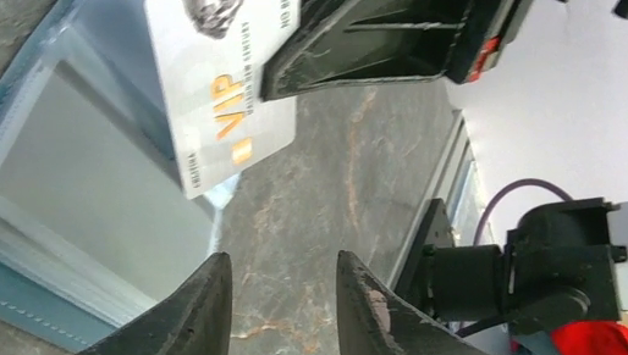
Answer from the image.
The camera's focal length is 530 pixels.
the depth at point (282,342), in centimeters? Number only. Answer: 26.4
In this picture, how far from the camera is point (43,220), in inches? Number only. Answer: 5.5
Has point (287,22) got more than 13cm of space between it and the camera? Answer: yes
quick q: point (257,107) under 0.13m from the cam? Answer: no
